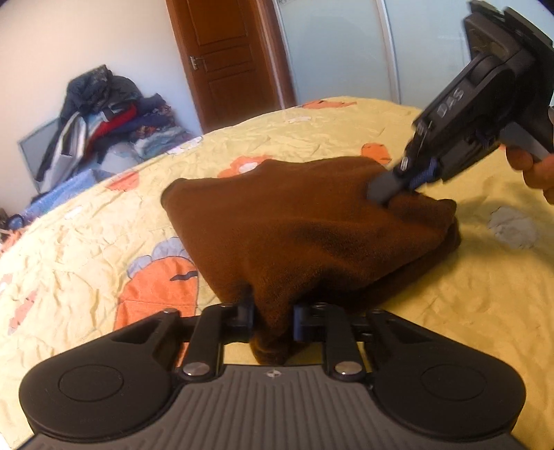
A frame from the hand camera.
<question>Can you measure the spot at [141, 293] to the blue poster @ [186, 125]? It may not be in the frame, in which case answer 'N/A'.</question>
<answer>N/A</answer>
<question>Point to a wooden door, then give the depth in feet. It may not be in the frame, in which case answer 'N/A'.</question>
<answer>[228, 59], 7 feet</answer>
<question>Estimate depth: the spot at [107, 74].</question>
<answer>5 feet</answer>
